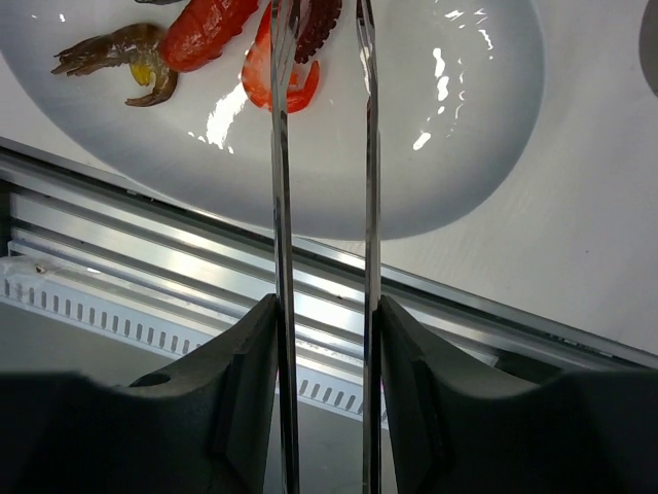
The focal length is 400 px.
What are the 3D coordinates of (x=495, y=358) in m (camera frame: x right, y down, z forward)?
(0.133, 0.088, 0.328)

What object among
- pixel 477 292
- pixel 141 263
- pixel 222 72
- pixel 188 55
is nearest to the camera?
pixel 188 55

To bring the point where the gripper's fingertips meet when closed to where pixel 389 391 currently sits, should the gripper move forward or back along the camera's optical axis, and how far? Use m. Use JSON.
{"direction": "back", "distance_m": 0.027}

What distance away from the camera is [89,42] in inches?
9.45

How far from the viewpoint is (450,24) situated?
0.735ft

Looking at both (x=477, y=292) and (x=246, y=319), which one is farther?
(x=477, y=292)

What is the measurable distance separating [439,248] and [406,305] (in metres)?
0.054

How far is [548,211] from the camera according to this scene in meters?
0.273

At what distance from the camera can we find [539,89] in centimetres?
21.3

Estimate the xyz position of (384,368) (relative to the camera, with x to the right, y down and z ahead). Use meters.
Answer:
(0.017, 0.039, 0.132)

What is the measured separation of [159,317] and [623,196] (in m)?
0.362

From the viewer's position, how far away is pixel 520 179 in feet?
0.873

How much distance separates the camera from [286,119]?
0.836 feet

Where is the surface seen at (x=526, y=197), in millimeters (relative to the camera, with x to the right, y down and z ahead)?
(131, -37, 270)

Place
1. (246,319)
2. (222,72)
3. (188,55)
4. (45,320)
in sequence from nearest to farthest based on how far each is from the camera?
(246,319)
(188,55)
(222,72)
(45,320)

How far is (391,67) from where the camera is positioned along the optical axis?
24.0 cm

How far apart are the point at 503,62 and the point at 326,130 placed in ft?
0.358

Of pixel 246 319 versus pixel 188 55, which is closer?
pixel 246 319

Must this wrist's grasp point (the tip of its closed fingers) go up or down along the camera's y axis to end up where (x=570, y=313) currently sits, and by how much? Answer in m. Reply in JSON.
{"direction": "down", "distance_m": 0.028}

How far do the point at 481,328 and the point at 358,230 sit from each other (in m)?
0.140

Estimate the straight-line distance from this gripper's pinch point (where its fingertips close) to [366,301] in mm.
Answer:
152

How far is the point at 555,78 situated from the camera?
0.239 meters

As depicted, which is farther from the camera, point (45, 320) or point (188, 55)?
point (45, 320)

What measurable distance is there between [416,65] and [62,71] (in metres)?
0.216

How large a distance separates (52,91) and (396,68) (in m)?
0.213

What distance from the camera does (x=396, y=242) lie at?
0.294 metres

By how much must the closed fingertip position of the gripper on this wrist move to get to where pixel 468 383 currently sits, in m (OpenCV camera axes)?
(0.025, 0.004, -0.080)
